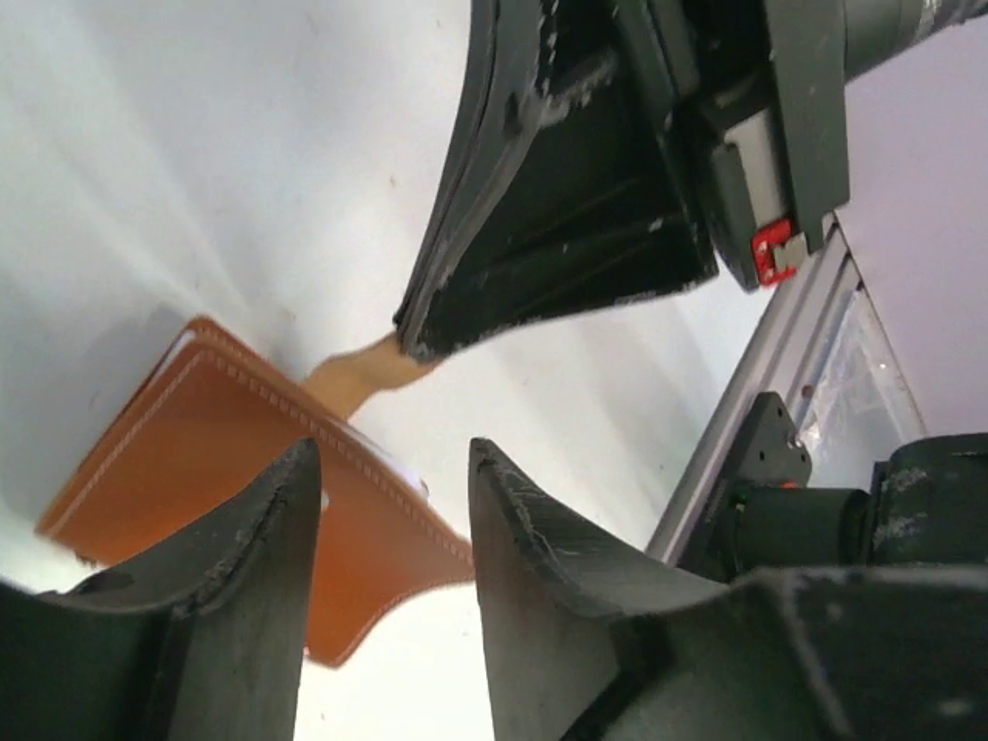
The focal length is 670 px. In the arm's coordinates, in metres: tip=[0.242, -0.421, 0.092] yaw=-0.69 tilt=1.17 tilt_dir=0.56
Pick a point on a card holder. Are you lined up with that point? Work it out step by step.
Card holder: pixel (216, 416)
Going straight down, the gripper lands at: (348, 456)
Error right in the image ≈ -0.029 m
Error up in the image ≈ 0.010 m
Image right, in the arm's axes = (cos(yaw), sin(yaw)) = (cos(-0.69), sin(-0.69)) = (0.771, -0.637)
Image up, in the arm's axes = (-sin(yaw), cos(yaw)) = (0.637, 0.771)
Move = error right × image right + error up × image up = -0.029 × (0.771, -0.637) + 0.010 × (0.637, 0.771) = (-0.016, 0.026) m
Goal = tip + move = (0.242, -0.421) + (-0.016, 0.026) = (0.226, -0.395) m
Length of the move = √((-0.016)² + 0.026²) = 0.031 m
Lined up (within 0.02 m)? 0.031 ≥ 0.02, so no
